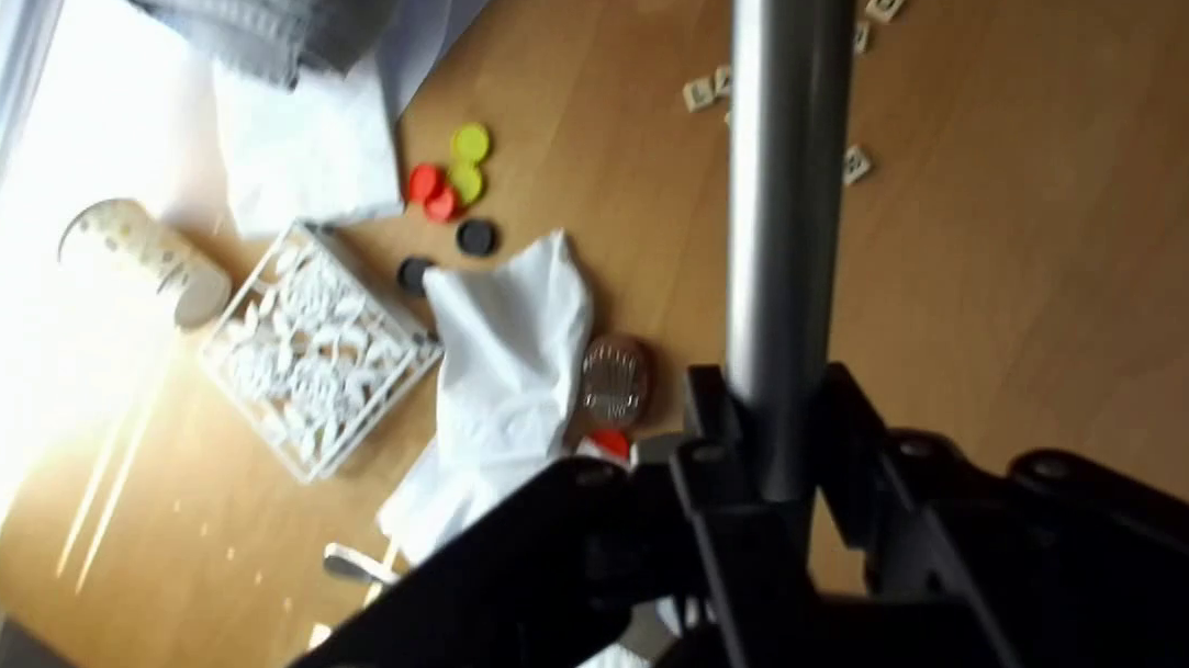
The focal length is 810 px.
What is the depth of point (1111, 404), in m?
0.498
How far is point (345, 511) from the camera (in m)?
0.668
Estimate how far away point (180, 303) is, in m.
0.653
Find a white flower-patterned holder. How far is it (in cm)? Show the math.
Location: (320, 351)
Edges: (243, 285), (379, 421)
Size in pixels = sqrt((379 - 243)**2 + (421 - 285)**2) = 192 px
Actual size ~ 15.7 cm
Distance from the camera = focal length * actual size / size in pixels = 810 * 15.7 / 192 = 66.2 cm
